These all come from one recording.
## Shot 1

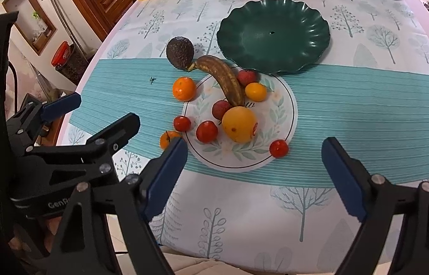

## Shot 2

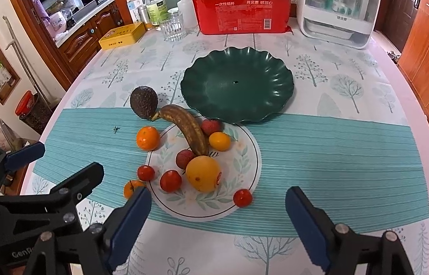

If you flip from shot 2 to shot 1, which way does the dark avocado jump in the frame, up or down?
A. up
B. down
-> A. up
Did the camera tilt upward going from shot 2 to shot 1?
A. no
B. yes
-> A. no
